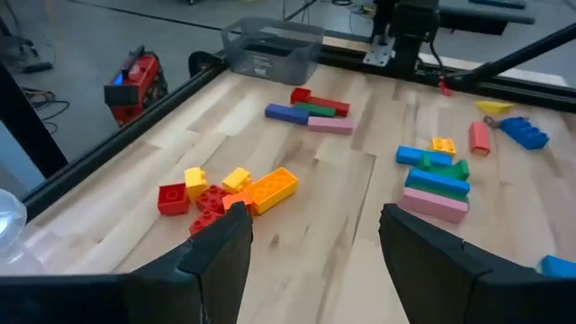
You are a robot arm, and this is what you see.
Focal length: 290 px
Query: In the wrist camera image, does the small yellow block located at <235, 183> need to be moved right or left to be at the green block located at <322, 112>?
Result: right
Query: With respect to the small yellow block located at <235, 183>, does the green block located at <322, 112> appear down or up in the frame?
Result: up
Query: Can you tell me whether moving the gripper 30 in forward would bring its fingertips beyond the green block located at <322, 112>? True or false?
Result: True
